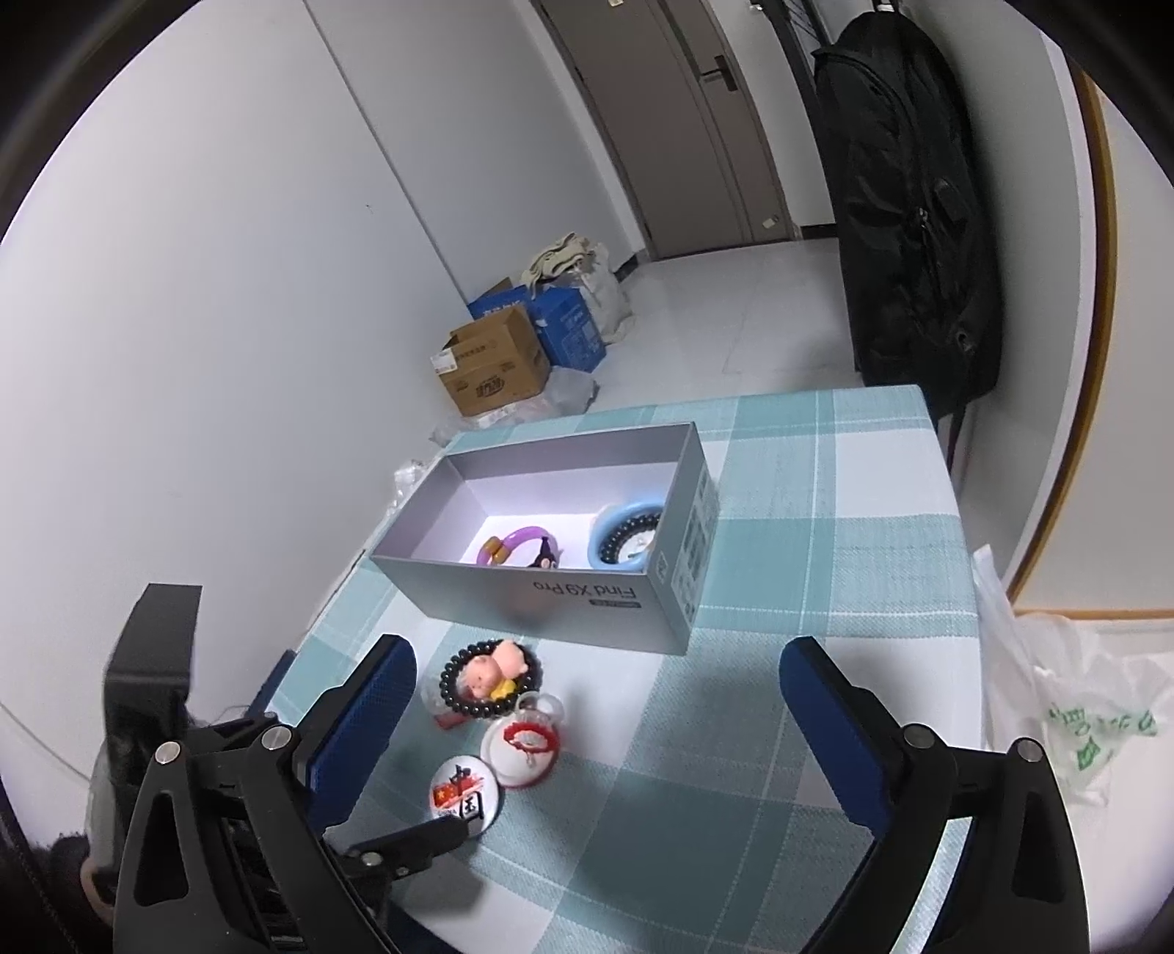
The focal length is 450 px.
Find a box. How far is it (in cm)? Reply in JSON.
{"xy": [478, 494], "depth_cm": 32.5}
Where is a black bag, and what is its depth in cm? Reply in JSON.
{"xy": [919, 263], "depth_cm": 28.2}
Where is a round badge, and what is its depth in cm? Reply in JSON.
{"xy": [462, 789], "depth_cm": 17.5}
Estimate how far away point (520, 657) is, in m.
0.214
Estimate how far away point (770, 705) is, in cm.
16.4
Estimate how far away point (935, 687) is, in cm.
13.4
